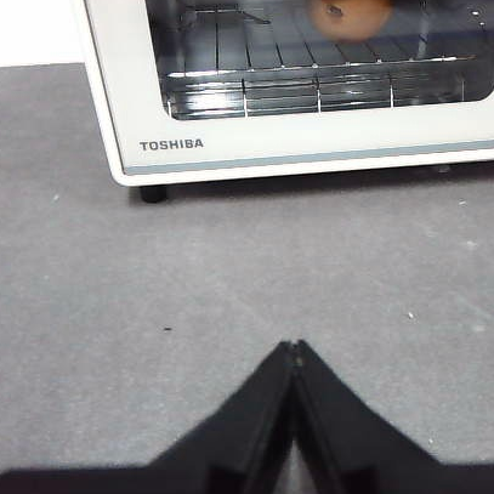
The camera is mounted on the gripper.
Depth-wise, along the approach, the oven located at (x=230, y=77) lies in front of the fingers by 26.5 centimeters.
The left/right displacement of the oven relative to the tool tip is 4.1 centimeters left.
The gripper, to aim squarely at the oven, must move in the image up.
